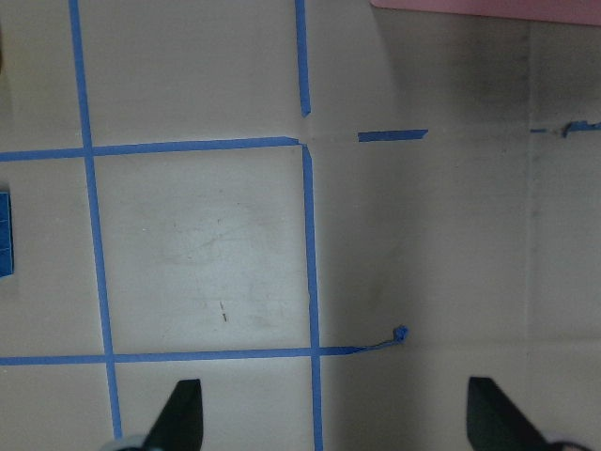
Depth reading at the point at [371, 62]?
18.1 inches
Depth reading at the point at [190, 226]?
19.2 inches
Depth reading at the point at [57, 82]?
18.5 inches
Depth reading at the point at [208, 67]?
18.3 inches
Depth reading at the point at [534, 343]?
19.5 inches
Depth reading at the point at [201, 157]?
18.8 inches
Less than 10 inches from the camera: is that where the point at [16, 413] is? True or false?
False
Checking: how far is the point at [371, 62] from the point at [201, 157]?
8.2 inches
